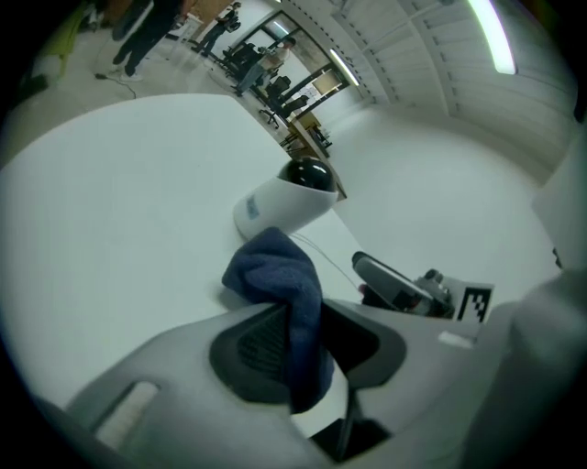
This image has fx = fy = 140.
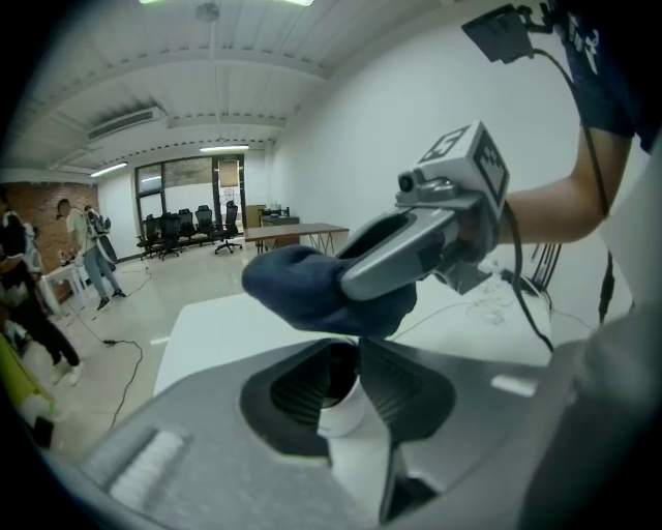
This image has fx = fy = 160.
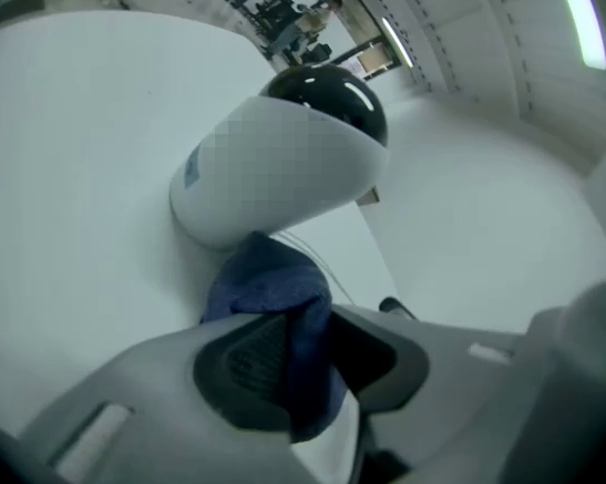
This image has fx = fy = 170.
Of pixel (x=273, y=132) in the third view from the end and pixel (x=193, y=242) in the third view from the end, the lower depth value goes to pixel (x=193, y=242) in the third view from the end.
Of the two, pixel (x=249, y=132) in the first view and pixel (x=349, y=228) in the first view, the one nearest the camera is pixel (x=249, y=132) in the first view.
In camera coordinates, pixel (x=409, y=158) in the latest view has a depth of 153.6 centimetres.
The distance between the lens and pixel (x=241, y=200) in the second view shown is 410.5 centimetres.
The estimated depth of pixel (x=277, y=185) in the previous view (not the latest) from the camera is 356.5 centimetres.
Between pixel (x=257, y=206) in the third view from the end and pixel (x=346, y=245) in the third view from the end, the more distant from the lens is pixel (x=346, y=245) in the third view from the end.
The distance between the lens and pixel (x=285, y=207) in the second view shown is 322.5 centimetres.
